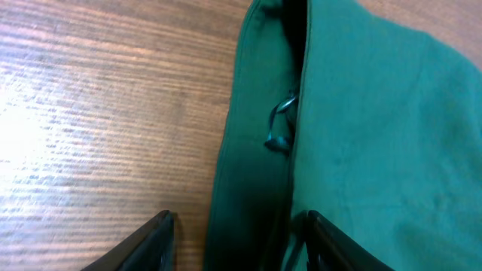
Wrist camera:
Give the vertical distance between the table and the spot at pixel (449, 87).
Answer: 1.7 cm
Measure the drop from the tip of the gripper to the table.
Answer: 1.7 cm
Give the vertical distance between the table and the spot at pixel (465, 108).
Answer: 2.0 cm
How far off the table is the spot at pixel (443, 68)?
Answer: 1.6 cm
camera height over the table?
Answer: 10.8 cm
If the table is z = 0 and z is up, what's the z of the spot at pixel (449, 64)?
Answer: 1.7 cm
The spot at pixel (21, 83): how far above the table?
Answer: 0.0 cm
